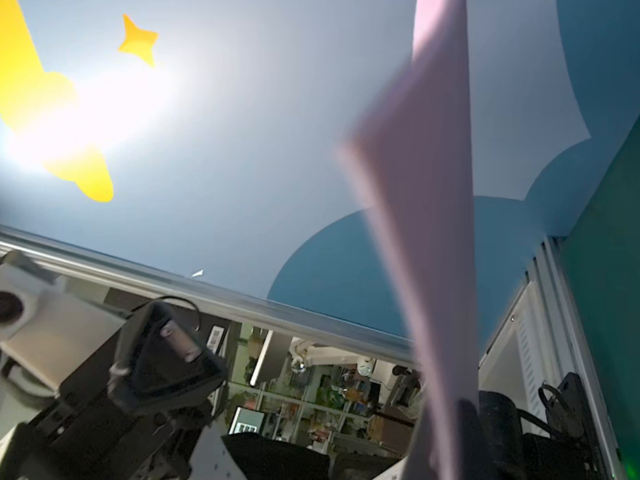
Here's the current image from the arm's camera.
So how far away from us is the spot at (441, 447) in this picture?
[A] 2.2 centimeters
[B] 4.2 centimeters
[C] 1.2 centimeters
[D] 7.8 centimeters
D

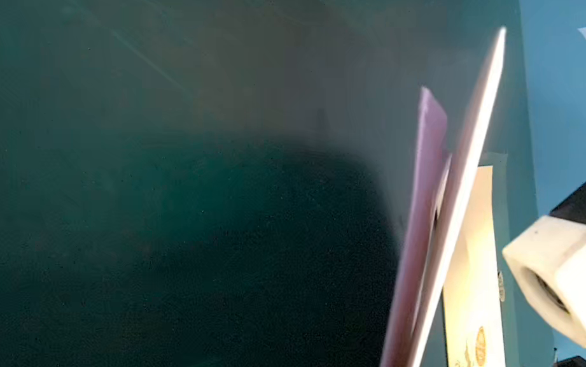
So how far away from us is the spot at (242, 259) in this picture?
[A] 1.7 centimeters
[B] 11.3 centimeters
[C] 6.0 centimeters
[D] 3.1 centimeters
B

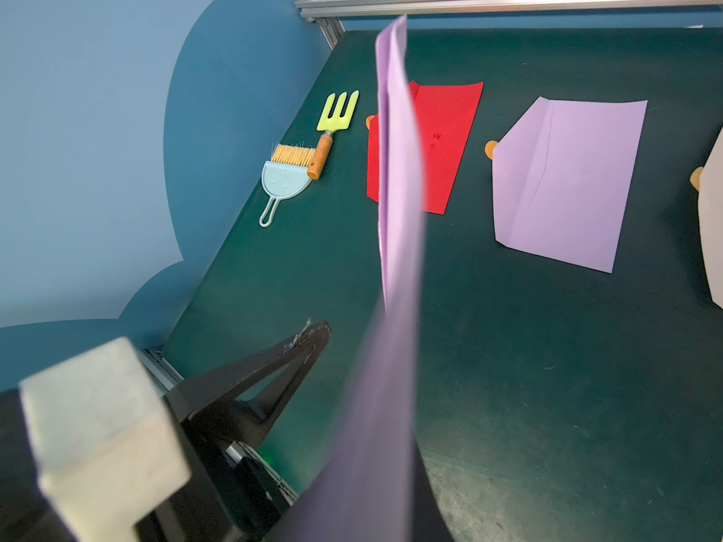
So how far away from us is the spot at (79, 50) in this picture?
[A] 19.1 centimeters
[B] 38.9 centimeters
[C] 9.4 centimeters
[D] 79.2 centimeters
B

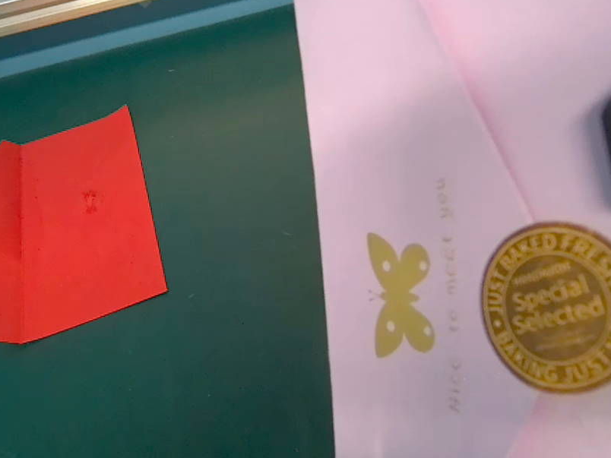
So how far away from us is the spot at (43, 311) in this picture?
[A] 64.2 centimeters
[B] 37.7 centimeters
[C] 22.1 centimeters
B

